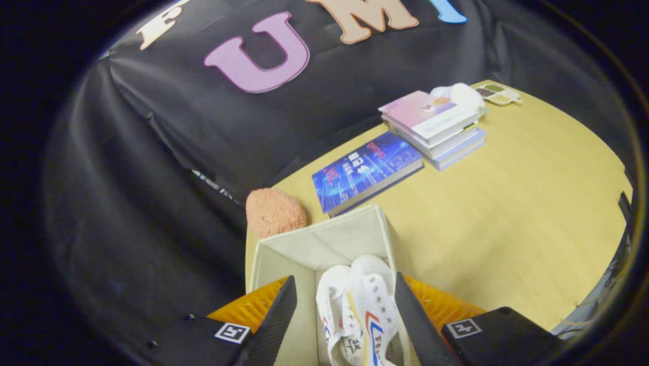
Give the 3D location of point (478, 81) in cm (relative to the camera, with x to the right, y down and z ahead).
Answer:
(66.1, -55.9, 61.6)

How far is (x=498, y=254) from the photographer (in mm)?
218

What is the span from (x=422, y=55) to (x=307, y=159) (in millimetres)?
666

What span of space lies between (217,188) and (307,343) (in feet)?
2.57

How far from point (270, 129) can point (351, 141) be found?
0.30 metres

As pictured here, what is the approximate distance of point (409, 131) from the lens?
0.44 metres

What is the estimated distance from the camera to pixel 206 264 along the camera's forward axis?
1.938 feet

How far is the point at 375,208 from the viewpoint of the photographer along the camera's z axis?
0.741 feet

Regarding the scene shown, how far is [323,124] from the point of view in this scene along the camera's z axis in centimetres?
73.8

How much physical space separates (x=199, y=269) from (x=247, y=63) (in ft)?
2.58

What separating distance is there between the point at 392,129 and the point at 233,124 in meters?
0.54

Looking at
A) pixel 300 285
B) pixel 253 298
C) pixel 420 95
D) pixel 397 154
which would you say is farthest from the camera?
pixel 420 95

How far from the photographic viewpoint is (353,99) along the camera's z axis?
67.9 cm

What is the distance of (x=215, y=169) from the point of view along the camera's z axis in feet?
2.50

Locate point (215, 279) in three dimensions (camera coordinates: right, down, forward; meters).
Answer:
(-0.400, 0.373, 0.576)

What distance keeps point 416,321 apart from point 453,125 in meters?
0.43

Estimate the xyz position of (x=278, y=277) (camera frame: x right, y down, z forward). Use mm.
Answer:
(-78, 171, 292)

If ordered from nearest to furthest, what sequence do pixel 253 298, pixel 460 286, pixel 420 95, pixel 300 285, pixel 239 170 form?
1. pixel 253 298
2. pixel 460 286
3. pixel 300 285
4. pixel 420 95
5. pixel 239 170

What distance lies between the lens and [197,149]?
68.7 centimetres

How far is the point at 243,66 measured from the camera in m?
0.53

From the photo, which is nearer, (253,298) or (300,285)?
(253,298)
